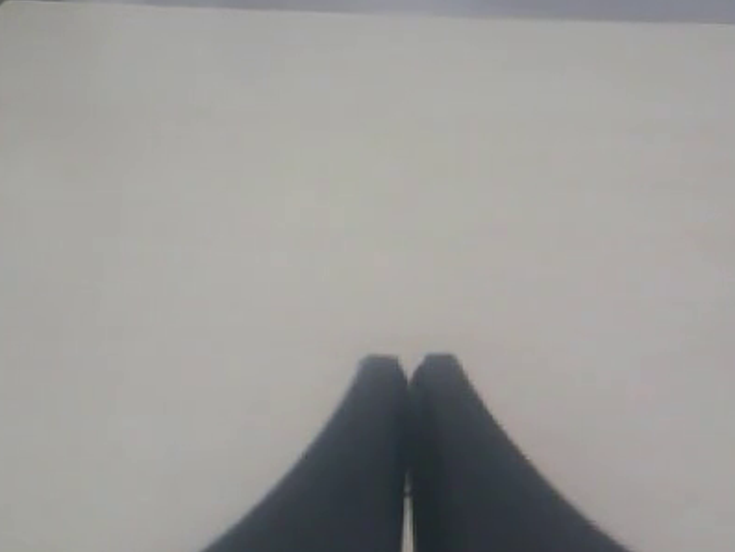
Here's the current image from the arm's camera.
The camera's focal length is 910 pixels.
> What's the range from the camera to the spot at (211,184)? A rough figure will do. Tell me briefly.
49 cm from the camera.
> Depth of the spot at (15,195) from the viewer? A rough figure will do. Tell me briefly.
Somewhere near 49 cm.
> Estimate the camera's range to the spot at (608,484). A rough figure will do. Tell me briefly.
Close to 33 cm.
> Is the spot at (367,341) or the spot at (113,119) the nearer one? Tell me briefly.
The spot at (367,341) sits closer.
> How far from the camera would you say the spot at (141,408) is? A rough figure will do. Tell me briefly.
Estimated at 37 cm.
